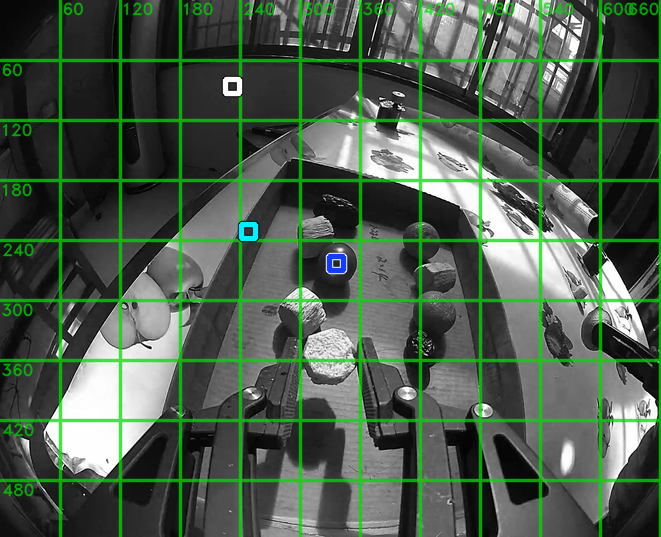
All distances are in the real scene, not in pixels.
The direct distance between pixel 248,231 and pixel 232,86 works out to 1489mm.
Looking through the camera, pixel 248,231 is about 178mm away.
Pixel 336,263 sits 177mm from the camera.
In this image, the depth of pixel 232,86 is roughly 1081mm.
